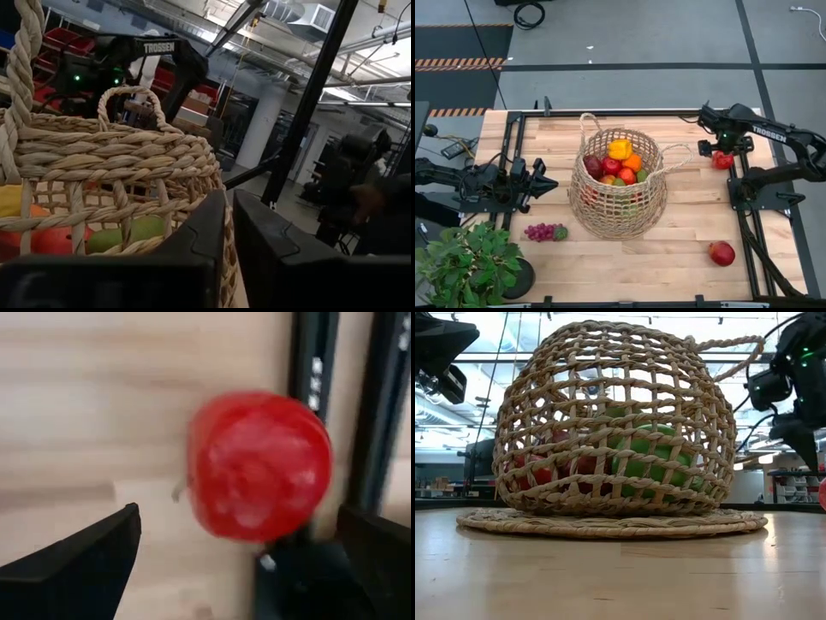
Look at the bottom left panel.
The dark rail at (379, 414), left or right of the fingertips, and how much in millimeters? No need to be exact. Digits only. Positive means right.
96
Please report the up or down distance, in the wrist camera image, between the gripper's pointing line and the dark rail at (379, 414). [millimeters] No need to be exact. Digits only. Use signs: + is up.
25
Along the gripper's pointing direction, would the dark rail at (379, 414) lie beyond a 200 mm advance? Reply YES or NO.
NO
